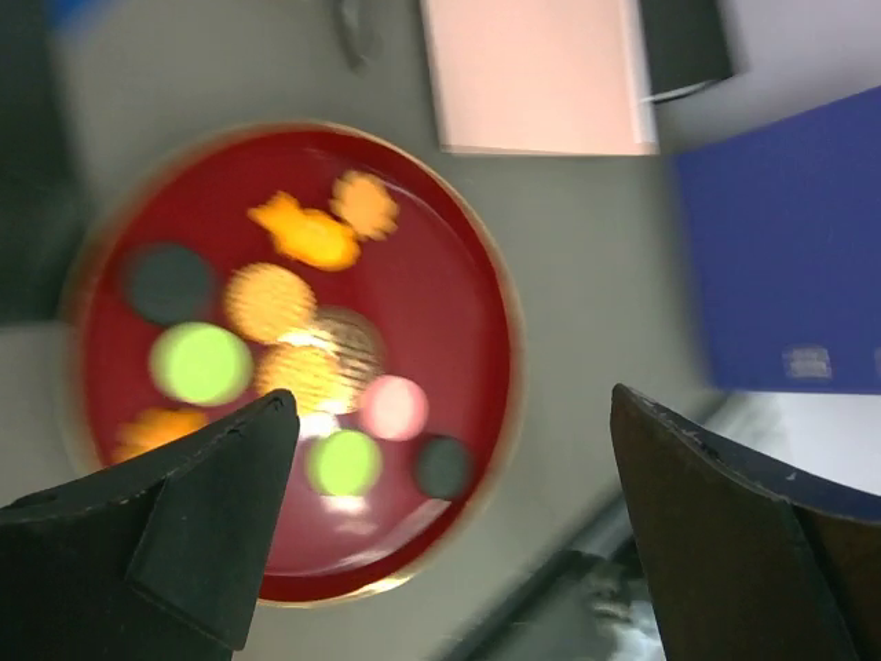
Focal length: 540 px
> If something struck the black disc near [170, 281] on its left as seen in the photo, would the black disc move toward the middle or the edge of the frame?
The middle
> Which border of the frame, right or left, lies furthest from the black disc?
Right
